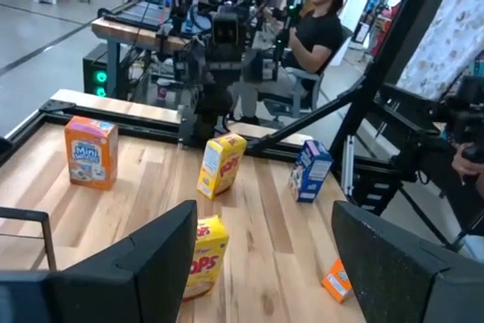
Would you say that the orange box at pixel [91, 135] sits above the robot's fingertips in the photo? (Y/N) Y
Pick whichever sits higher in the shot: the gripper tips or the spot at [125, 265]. the gripper tips
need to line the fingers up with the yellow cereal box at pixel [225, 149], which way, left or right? left
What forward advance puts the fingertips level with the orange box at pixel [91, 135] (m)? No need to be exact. 0.36
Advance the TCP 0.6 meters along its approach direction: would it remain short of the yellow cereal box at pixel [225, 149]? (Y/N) N
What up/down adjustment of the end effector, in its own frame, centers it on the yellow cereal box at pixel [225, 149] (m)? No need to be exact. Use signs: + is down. 0.10
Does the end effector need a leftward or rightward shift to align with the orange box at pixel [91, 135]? left
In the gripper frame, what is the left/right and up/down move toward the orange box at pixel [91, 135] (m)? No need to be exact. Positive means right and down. (-0.26, 0.06)
